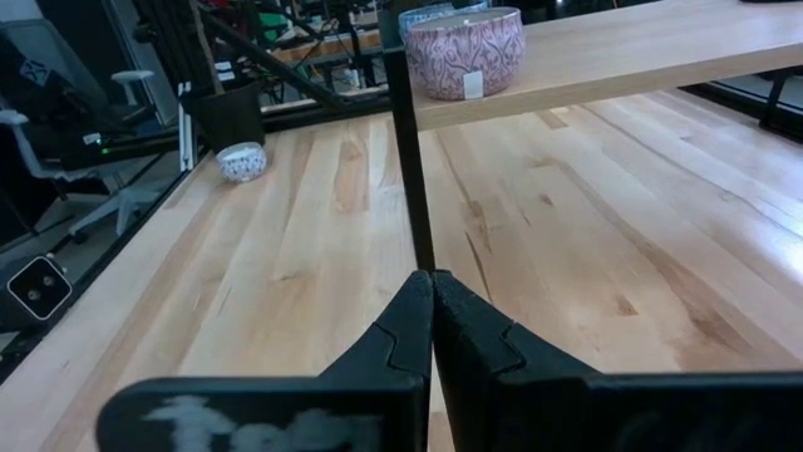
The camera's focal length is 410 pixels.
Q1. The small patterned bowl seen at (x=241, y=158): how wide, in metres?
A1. Maybe 0.06 metres.

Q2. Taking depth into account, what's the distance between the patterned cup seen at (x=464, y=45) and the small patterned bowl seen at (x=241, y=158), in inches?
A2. Roughly 17 inches in a straight line.

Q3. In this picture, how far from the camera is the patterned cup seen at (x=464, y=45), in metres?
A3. I'd say 0.19 metres.

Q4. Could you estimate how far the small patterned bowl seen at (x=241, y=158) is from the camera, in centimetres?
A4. Somewhere near 54 centimetres.

